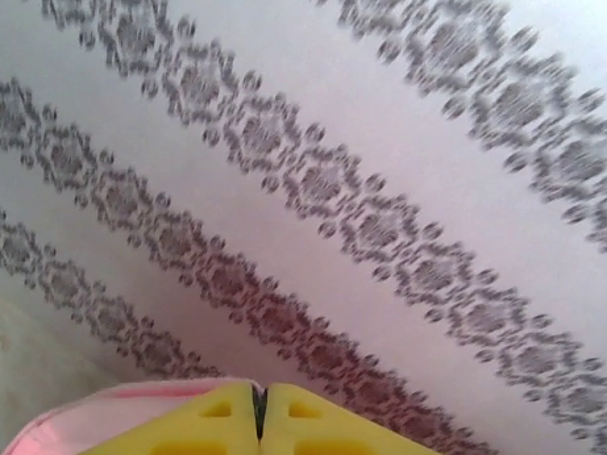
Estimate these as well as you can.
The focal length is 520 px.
(1) camera to the surface at (73, 9) distance pls
Options: 109 centimetres | 64 centimetres | 37 centimetres
Solution: 37 centimetres
(2) Order the surface at (65, 218) and the surface at (9, 78) by distance to the camera: which is closest?
Options: the surface at (9, 78) | the surface at (65, 218)
Solution: the surface at (9, 78)
(3) How far is the surface at (77, 383) from me, looking through this camera?
Options: 53 centimetres | 111 centimetres
Solution: 53 centimetres
(4) At what distance from the camera does the surface at (188, 354) appear?
Options: 35 centimetres | 53 centimetres | 78 centimetres
Solution: 53 centimetres
(5) what is distance of the surface at (503, 314) to the camera
Options: 44 centimetres | 20 centimetres
Solution: 44 centimetres
(6) How far are the surface at (9, 78) and the surface at (328, 350) from each other?
Options: 37 centimetres | 161 centimetres | 60 centimetres | 98 centimetres
Solution: 37 centimetres
